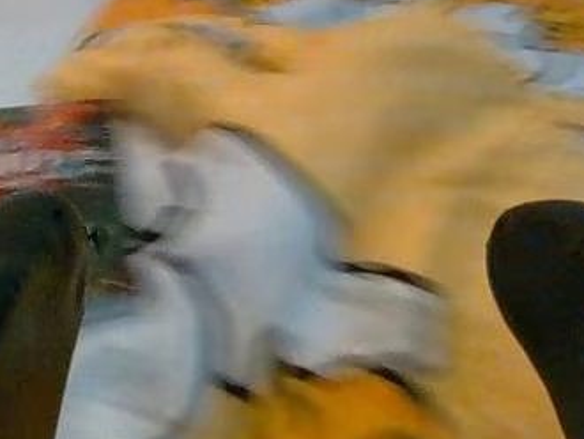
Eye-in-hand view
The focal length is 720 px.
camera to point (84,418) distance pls About 0.280 meters
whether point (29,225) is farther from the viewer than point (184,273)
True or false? False
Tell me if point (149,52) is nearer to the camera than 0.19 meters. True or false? False
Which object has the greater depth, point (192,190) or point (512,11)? Point (512,11)
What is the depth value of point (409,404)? About 0.275 meters
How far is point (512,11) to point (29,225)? About 0.791 meters
